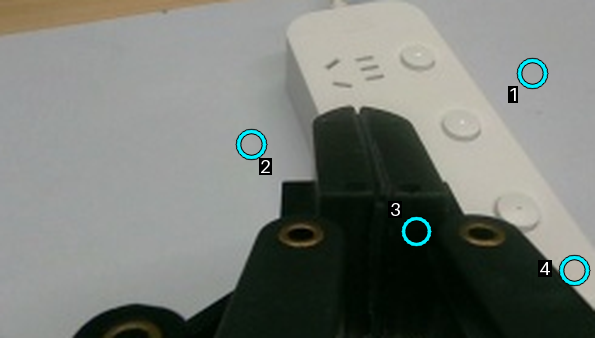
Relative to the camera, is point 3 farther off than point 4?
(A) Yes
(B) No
(B)

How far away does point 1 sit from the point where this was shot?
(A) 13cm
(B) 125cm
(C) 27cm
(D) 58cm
(C)

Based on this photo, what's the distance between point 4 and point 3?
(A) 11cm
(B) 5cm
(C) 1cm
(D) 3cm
(A)

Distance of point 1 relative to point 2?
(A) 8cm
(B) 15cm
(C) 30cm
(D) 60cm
(B)

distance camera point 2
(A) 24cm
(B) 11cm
(A)

